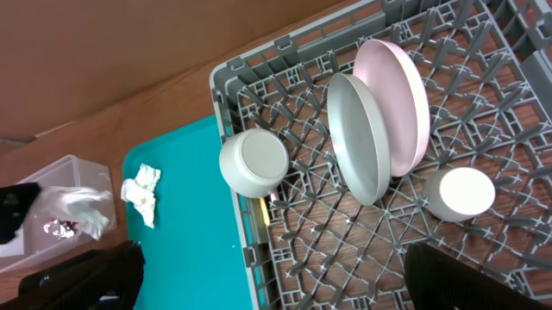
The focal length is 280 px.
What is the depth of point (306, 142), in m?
0.524
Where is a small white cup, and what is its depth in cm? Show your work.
Pixel: (459, 189)
Edges: (455, 168), (462, 221)
Apparent size = √((462 − 455)² + (221 − 168)²) = 53 px
Real size ≈ 6.8 cm
Distance from the camera = focal length × real size ÷ apparent size = 280 × 6.8 ÷ 53 = 35.9 cm
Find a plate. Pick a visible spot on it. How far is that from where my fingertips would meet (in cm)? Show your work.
Where the fingertips would meet: pixel (273, 256), depth ≈ 9.5 cm
Plate: pixel (385, 70), depth ≈ 37.1 cm
Forward = object depth − fingertip depth = 37.1 − 9.5 = 27.6 cm
Right of the fingertips ≈ 15.0 cm
Down from the fingertips ≈ -14.6 cm
Total distance = √(forward² + right² + down²) = √(27.6² + 15.0² + (-14.6)²) = 34.6 cm
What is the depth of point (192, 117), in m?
0.642
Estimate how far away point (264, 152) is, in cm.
44.9
